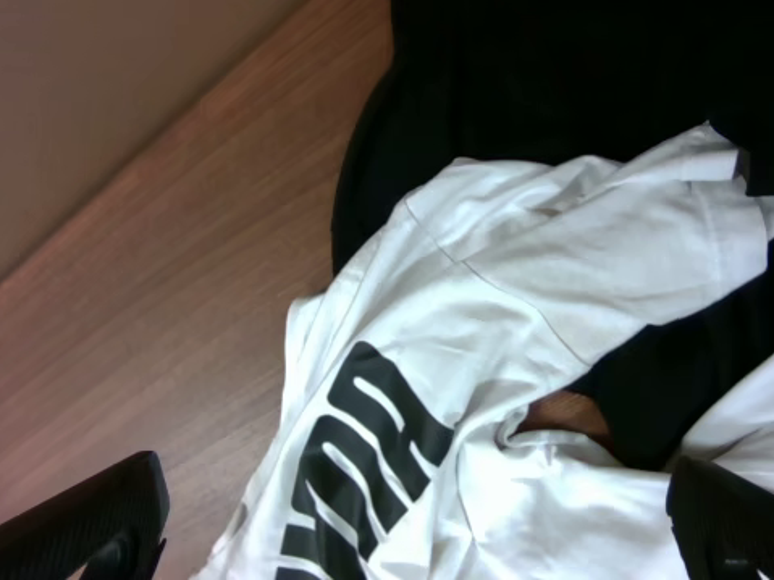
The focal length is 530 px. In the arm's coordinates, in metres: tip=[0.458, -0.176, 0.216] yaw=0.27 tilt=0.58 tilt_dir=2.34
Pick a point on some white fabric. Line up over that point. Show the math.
White fabric: at (532, 257)
Spot straight below the gripper: (535, 380)
Gap right in the picture ≈ 0.000 m
Gap up in the picture ≈ 0.063 m
Picture right, in the arm's axes = (cos(yaw), sin(yaw)) = (cos(0.27), sin(0.27)) = (0.964, 0.267)
Picture up, in the arm's axes = (-sin(yaw), cos(yaw)) = (-0.267, 0.964)
Move = gap right * picture right + gap up * picture up = 0.000 * (0.964, 0.267) + 0.063 * (-0.267, 0.964) = (-0.017, 0.061) m
Goal = tip + move = (0.458, -0.176) + (-0.017, 0.061) = (0.441, -0.115) m
Length of the move = sqrt((-0.017)^2 + 0.061^2) = 0.063 m
Lined up before the move (within 0.02 m)? 0.063 >= 0.02, so no
